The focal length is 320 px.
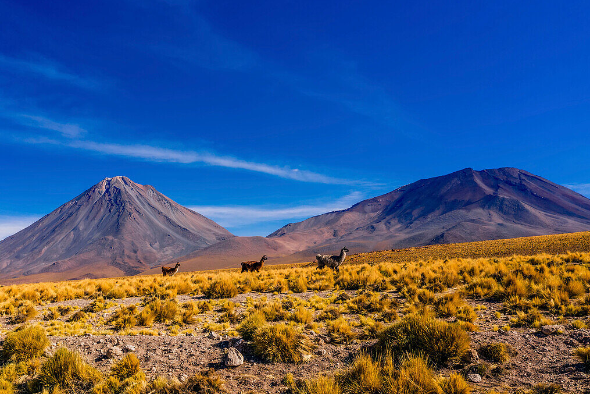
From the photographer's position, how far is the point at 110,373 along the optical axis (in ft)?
19.9

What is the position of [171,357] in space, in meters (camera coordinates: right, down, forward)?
(-2.66, 3.48, 6.78)

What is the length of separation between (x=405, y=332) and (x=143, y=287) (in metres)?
14.3

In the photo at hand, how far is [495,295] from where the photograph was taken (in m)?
10.6

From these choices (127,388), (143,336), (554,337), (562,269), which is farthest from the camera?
(562,269)

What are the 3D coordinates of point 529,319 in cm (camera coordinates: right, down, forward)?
(582, 307, 778)

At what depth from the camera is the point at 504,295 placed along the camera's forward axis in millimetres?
10322

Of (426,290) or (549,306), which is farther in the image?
(426,290)

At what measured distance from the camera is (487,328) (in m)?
7.54

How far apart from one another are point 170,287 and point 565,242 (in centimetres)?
3994

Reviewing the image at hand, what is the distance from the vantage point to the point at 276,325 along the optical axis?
7.28 metres

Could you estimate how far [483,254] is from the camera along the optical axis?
3342cm

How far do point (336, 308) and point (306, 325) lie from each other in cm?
233

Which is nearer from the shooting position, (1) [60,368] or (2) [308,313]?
(1) [60,368]

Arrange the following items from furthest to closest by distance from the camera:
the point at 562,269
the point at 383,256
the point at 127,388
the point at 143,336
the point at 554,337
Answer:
the point at 383,256 > the point at 562,269 > the point at 143,336 > the point at 554,337 > the point at 127,388

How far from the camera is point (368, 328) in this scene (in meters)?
7.57

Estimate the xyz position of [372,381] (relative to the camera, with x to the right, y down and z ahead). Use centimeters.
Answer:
(124, 296, 501)

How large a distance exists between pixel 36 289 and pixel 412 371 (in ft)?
61.3

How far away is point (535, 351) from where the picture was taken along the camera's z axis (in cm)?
610

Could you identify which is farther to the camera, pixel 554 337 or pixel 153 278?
pixel 153 278

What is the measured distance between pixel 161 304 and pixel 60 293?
753 cm

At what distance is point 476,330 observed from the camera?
7266 millimetres

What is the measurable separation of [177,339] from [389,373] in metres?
5.26
